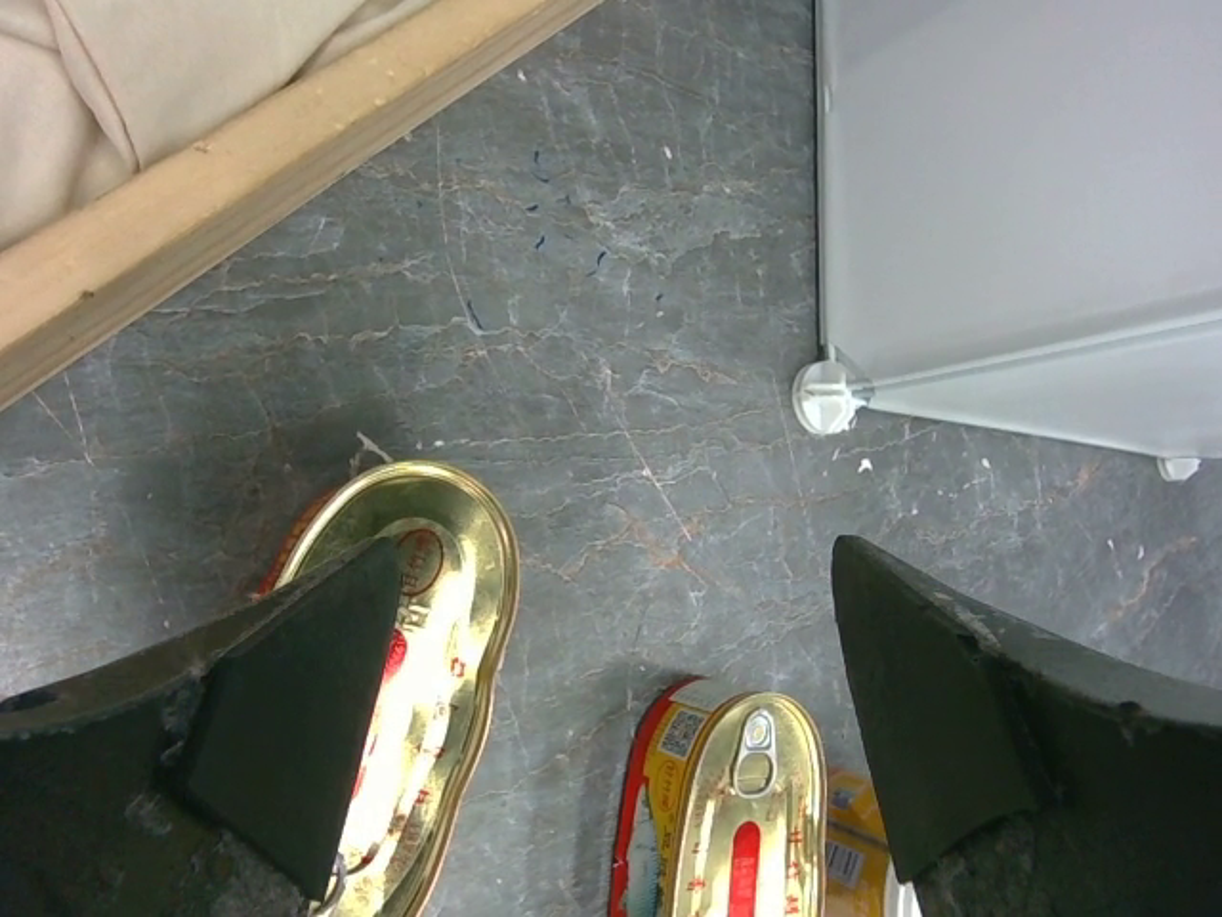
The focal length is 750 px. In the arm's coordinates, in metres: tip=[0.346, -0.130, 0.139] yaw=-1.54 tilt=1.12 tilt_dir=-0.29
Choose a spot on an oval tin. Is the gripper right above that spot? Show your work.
Oval tin: pixel (722, 807)
Where the gripper would land: (452, 558)
Gap right in the image: about 0.106 m
Gap up in the image: about -0.090 m
Image right, in the arm's axes = (cos(yaw), sin(yaw)) = (cos(-1.54), sin(-1.54)) = (0.031, -1.000)
Image up, in the arm's axes = (-sin(yaw), cos(yaw)) = (1.000, 0.031)
Move = gap right * image right + gap up * image up = 0.106 * (0.031, -1.000) + (-0.090) * (1.000, 0.031) = (-0.087, -0.109) m
Target = tip + move = (0.346, -0.130) + (-0.087, -0.109) = (0.259, -0.239) m
Length of the move = sqrt((-0.087)^2 + (-0.109)^2) = 0.139 m
Lined up (within 0.02 m)? 0.139 >= 0.02, so no
